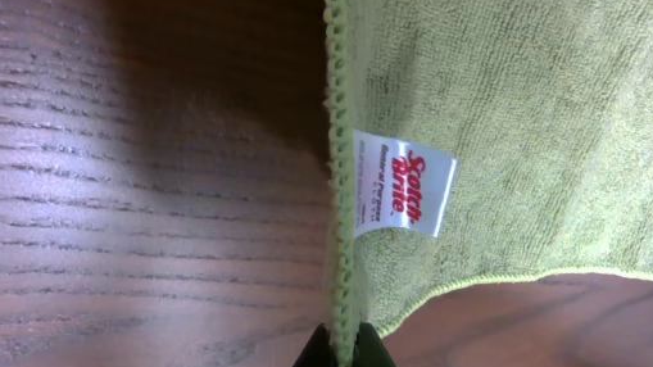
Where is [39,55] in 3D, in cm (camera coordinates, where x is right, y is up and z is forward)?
(-6.4, 2.8, 9.6)

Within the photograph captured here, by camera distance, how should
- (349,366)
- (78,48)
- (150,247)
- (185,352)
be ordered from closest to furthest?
(349,366) → (78,48) → (150,247) → (185,352)

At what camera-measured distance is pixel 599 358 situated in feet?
0.828

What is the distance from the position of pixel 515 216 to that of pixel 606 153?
4.7 cm

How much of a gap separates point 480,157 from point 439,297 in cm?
6.5

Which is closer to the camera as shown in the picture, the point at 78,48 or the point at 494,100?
the point at 78,48

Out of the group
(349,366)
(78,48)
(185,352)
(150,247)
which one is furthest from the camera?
(185,352)

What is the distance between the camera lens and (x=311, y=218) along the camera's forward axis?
13.7cm

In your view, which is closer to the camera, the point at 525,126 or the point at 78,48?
the point at 78,48

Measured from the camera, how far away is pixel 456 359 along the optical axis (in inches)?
7.89

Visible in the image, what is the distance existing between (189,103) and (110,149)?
0.076ft

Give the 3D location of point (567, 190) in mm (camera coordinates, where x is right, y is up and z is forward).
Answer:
(100, -3, 168)

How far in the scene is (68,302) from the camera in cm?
12.3

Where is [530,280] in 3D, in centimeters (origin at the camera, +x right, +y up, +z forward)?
(9.4, -4.5, 18.6)

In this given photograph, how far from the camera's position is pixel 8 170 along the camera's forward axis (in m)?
0.103

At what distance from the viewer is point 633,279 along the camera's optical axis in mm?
223

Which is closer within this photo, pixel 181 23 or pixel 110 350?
pixel 181 23

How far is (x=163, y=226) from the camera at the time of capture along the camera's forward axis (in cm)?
12.2

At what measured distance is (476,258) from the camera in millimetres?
168

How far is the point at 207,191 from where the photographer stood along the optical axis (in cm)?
12.2

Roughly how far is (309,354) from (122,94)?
3.02 inches

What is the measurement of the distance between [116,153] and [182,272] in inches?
1.68

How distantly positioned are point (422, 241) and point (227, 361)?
0.278 ft
